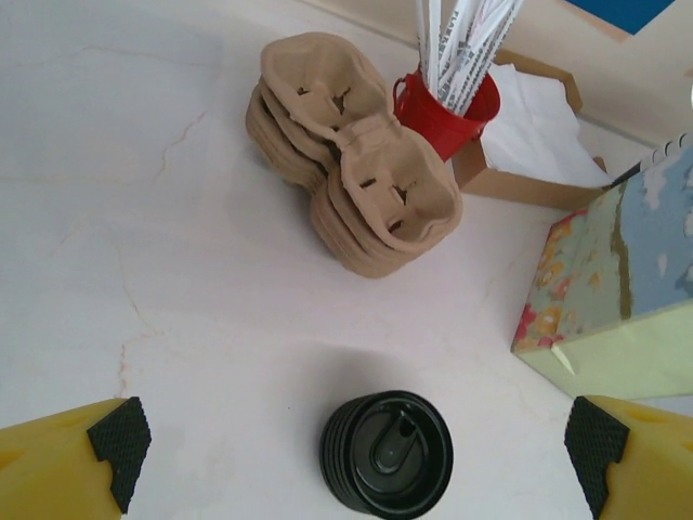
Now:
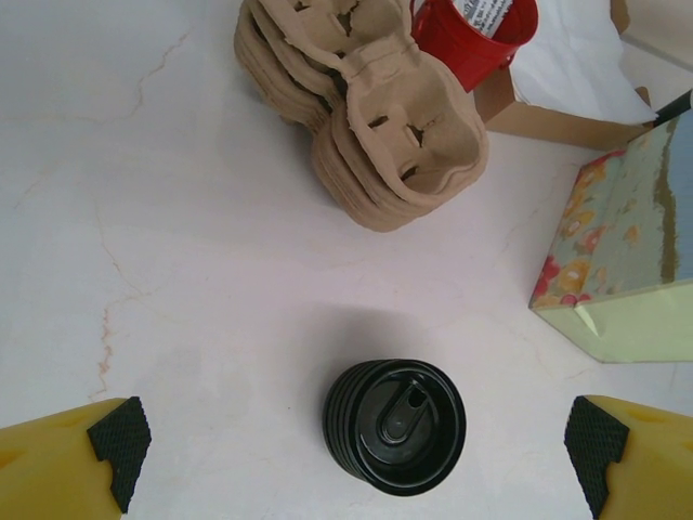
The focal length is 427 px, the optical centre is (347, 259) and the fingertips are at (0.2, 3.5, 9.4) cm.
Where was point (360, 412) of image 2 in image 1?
[353, 442]
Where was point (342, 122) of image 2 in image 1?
[337, 183]
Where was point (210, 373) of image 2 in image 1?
[215, 407]
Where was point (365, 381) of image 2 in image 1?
[357, 411]
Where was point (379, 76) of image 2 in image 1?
[367, 145]
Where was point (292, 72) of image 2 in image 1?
[295, 142]
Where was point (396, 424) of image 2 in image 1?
[389, 453]
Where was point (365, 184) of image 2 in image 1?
[357, 234]
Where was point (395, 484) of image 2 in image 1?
[389, 510]
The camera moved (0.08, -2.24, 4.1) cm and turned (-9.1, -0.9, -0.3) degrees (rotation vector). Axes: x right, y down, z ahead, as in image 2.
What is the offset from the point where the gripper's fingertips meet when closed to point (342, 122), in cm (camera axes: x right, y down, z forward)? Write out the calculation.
Match in image 1: (337, 183)
Lens distortion: small
Without the rotation = (337, 183) rotated by (9.1, 0.9, 0.3) degrees = (344, 110)
Shift in y = 110 - 122 = -12 px
Pixels from centre = 110 - 259 = -149 px
Depth = (focal length * move down - pixels from centre * move ahead) / shift = (427 * (-2.24) - (-149) * 4.1) / (-12) = (-956.48 - (-610.9)) / (-12) = -345.58 / (-12) = 28.8 cm
Right of the camera = (x - centre x) * depth / focal length = (342 - 347) * 28.8 / 427 = -0.3 cm
Down from the camera = (y - centre y) * depth / focal length = (122 - 259) * 28.8 / 427 = -9.2 cm
From the fingertips = (right, down, depth) - fingertips = (-0.3, -9.2, 28.8) - (0.2, 3.5, 9.4) = (-0.5, -12.7, 19.4) cm
Would closing now pinch that exact spot? no
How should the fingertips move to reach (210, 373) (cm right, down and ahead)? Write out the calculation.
Match in image 1: (215, 407)
Lens distortion: small
Without the rotation = (215, 407) rotated by (9.1, 0.9, 0.3) degrees = (227, 333)
Shift in y = 333 - 373 = -40 px
Pixels from centre = 333 - 259 = 74 px
Depth = (focal length * move down - pixels from centre * move ahead) / shift = (427 * (-2.24) - 74 * 4.1) / (-40) = (-956.48 - 303.4) / (-40) = -1259.88 / (-40) = 31.5 cm
Right of the camera = (x - centre x) * depth / focal length = (210 - 347) * 31.5 / 427 = -10.1 cm
Down from the camera = (y - centre y) * depth / focal length = (373 - 259) * 31.5 / 427 = 8.4 cm
From the fingertips = (right, down, depth) - fingertips = (-10.1, 8.4, 31.5) - (0.2, 3.5, 9.4) = (-10.3, 4.9, 22.1) cm
Would closing now pinch that exact spot? no
